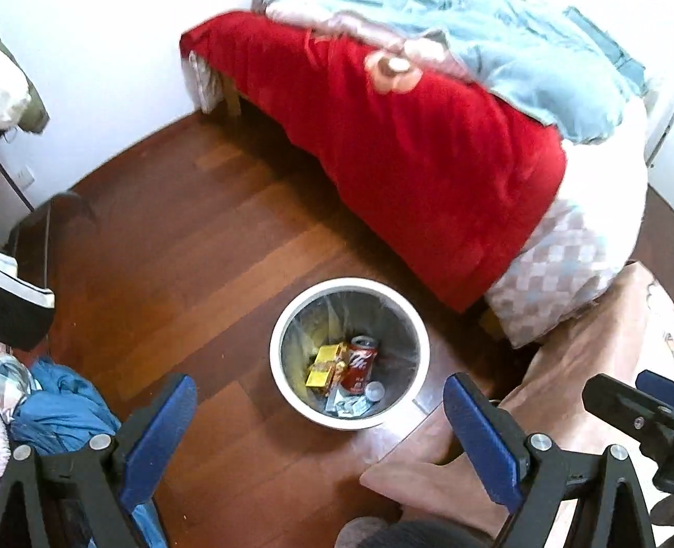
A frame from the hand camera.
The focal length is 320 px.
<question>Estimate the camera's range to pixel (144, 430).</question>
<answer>7.3 centimeters</answer>
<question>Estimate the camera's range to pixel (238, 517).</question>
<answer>52.0 centimeters</answer>
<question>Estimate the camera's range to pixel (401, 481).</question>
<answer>38.1 centimeters</answer>
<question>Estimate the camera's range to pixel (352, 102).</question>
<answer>62.4 centimeters</answer>
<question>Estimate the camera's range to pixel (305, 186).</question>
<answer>103.2 centimeters</answer>
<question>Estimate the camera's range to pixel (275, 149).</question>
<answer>114.3 centimeters</answer>
